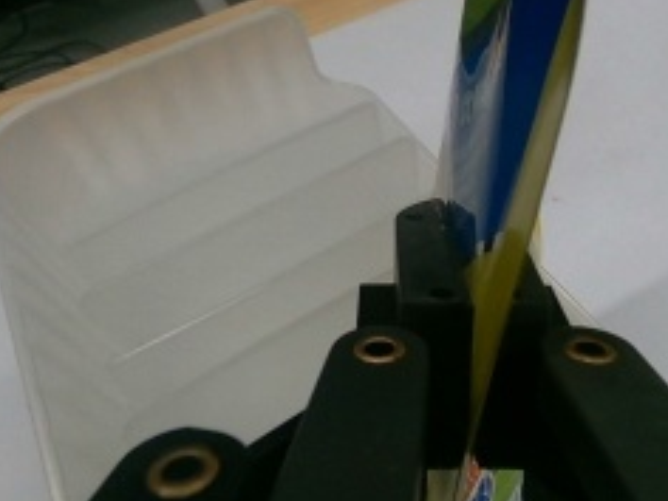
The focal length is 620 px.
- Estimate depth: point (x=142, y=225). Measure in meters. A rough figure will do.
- Approximately 0.22 meters.
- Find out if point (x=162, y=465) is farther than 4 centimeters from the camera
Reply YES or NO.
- YES.
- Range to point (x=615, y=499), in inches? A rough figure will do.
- Approximately 2 inches.
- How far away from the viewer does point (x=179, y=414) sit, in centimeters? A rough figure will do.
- Approximately 19 centimeters.
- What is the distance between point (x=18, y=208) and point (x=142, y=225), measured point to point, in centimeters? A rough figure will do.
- Approximately 4 centimeters.
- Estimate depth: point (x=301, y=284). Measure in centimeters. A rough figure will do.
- Approximately 20 centimeters.
